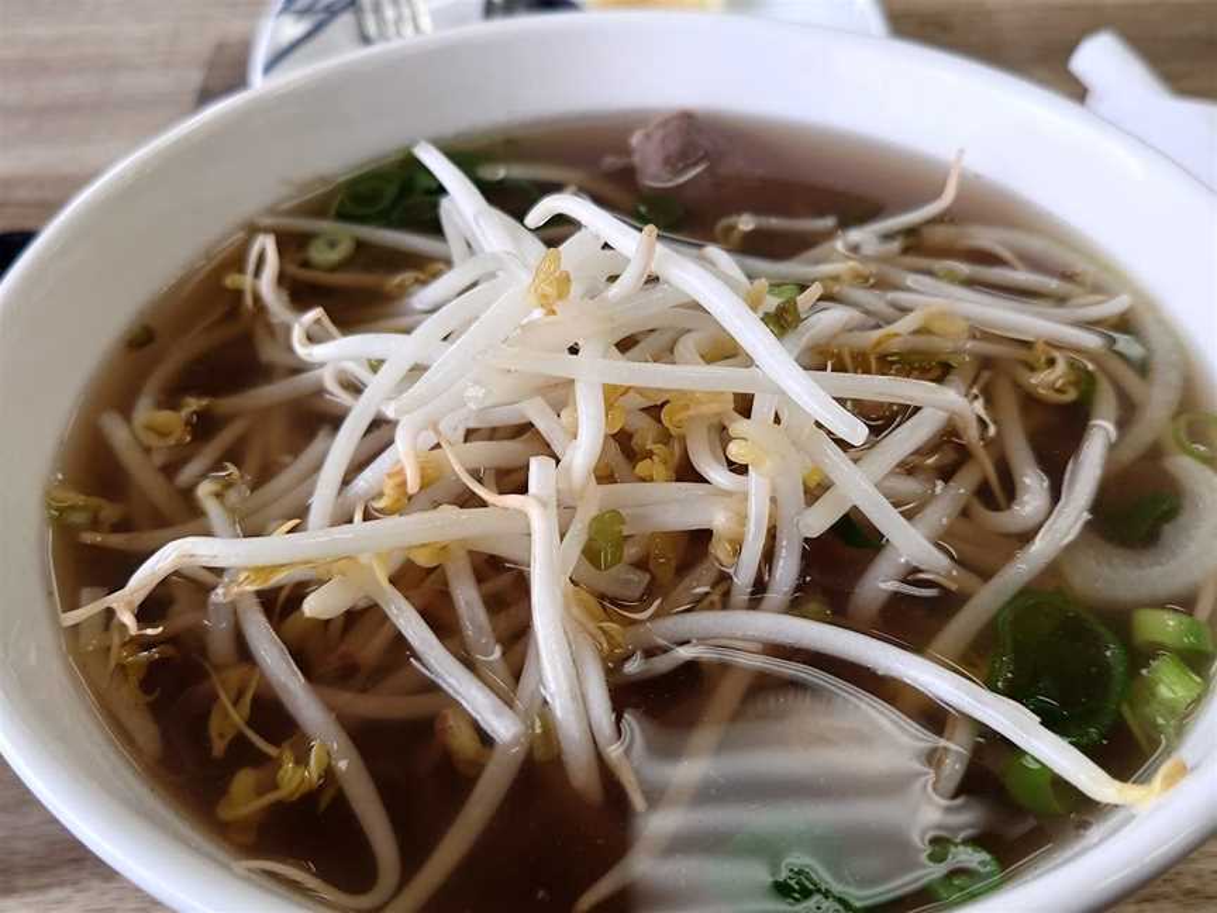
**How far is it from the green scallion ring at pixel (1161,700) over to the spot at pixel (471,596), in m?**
0.105

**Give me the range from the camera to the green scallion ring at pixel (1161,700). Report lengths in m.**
0.245

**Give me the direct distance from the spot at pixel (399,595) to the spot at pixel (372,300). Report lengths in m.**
0.084

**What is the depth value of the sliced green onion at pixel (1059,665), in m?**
0.251

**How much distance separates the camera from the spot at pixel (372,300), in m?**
0.318

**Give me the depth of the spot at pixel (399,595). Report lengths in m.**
0.252

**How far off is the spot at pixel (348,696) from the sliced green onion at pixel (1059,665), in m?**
0.109

